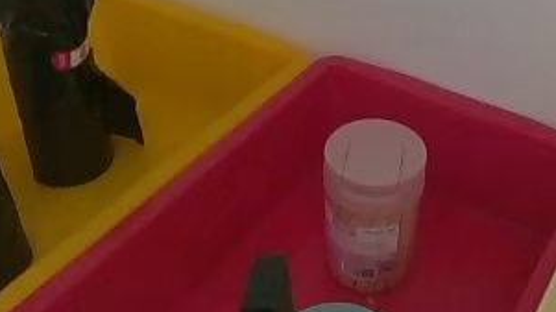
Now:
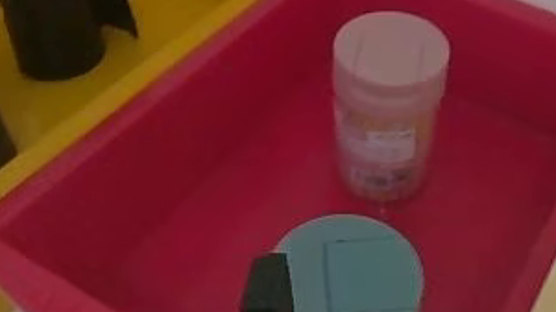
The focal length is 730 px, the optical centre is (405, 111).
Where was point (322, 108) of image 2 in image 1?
[314, 206]
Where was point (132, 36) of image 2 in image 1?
[138, 143]
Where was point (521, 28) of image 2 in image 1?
[492, 129]
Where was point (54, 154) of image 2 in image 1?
[75, 255]
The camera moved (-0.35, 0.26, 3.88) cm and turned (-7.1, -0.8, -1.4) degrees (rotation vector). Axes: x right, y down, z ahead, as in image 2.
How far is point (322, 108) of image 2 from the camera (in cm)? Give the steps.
In image 1: (314, 206)
Lens distortion: small
Corrected for the turn = (314, 206) rotated by (7.1, 0.8, 1.4) degrees = (324, 113)
Shift in y = 113 - 108 = 5 px, too small to triangulate
Depth ≈ 39.9 cm
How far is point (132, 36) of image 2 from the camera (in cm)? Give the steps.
In image 1: (138, 143)
Lens distortion: small
Corrected for the turn = (138, 143) rotated by (7.1, 0.8, 1.4) degrees = (149, 46)
Shift in x = 149 - 132 = 17 px
Pixels from centre = 149 - 405 = -256 px
Depth = (focal length * move right - pixels from centre * move ahead) / shift = (730 * (-0.35) - (-256) * 3.88) / 17 = (-255.5 - (-993.28)) / 17 = 737.78 / 17 = 43.4 cm
